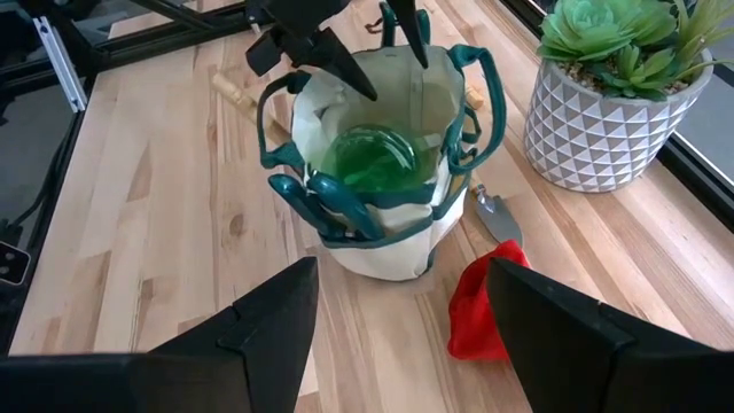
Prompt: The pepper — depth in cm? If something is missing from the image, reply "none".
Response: none

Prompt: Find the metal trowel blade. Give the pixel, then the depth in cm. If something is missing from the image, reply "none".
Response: <499, 216>, 38.9 centimeters

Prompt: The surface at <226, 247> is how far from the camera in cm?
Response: 41.9 centimeters

